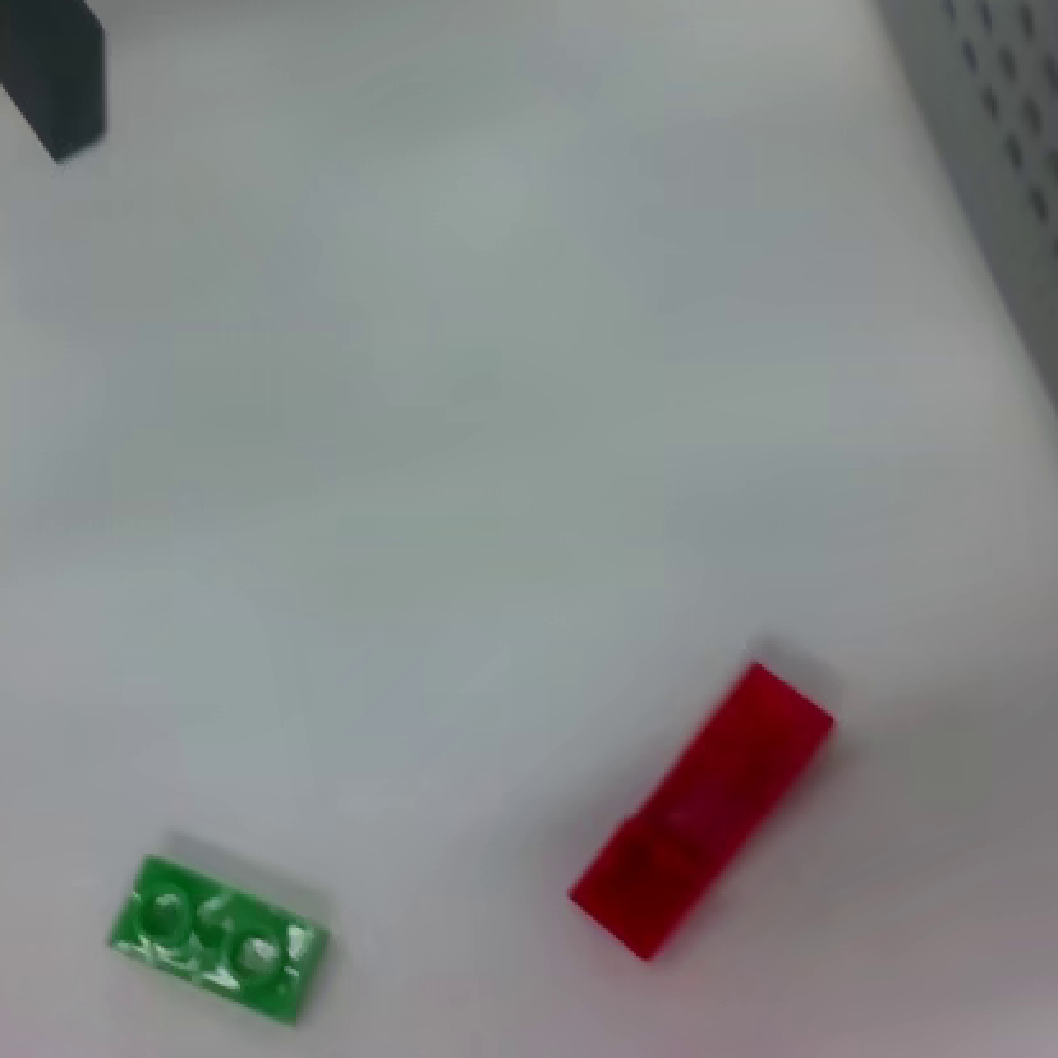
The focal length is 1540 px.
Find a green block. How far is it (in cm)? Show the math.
Position in the image: (192, 928)
Edge pixels: (128, 900), (311, 978)
Size in pixels = sqrt((311 - 128)^2 + (978 - 900)^2) = 199 px
True size: about 3.2 cm
Distance from the camera = focal length * true size / size in pixels = 1540 * 3.2 / 199 = 24.8 cm
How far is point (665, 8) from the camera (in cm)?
31.6
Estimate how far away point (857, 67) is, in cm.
30.3
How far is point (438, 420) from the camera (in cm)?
28.4
